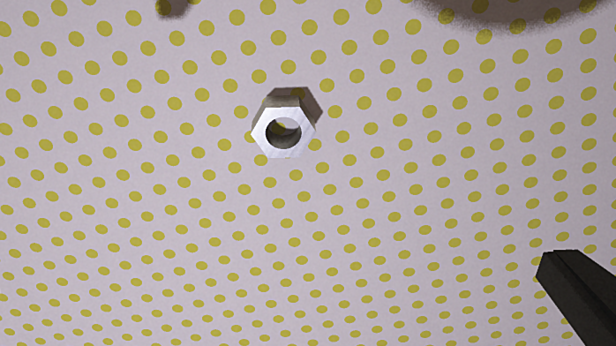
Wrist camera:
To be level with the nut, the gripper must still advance 0.08 m.
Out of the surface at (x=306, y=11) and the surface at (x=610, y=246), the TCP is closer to the surface at (x=306, y=11).
